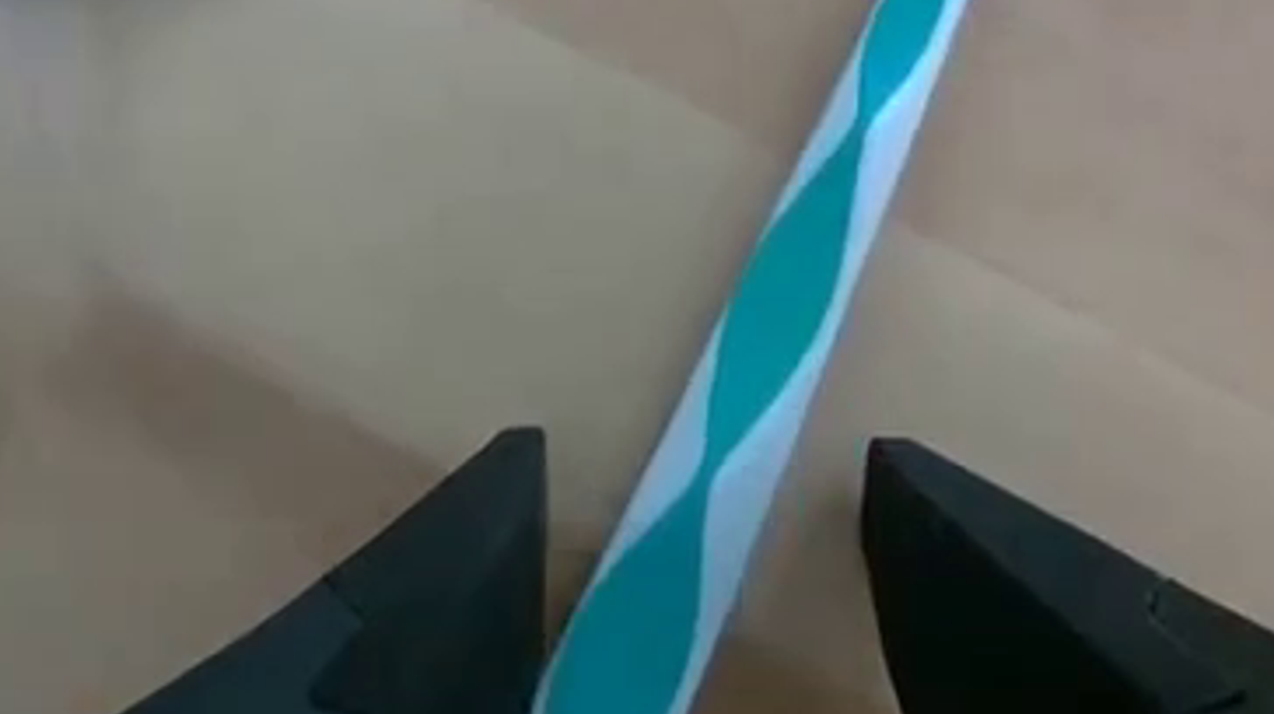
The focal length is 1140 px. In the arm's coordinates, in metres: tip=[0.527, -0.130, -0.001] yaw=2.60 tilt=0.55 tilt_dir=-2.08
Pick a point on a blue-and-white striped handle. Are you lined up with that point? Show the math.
Blue-and-white striped handle: at (813, 281)
Spot straight below the gripper: (733, 495)
Offset right in the image ≈ 0.008 m
Offset up in the image ≈ 0.020 m
Image right, in the arm's axes = (cos(yaw), sin(yaw)) = (cos(2.60), sin(2.60)) = (-0.857, 0.516)
Image up, in the arm's axes = (-sin(yaw), cos(yaw)) = (-0.516, -0.857)
Move = offset right × image right + offset up × image up = 0.008 × (-0.857, 0.516) + 0.020 × (-0.516, -0.857) = (-0.017, -0.013) m
New position = tip + move = (0.527, -0.130) + (-0.017, -0.013) = (0.510, -0.143) m
Distance to move = √((-0.017)² + (-0.013)²) = 0.021 m
Lined up (within 0.02 m)? 0.021 ≥ 0.02, so no
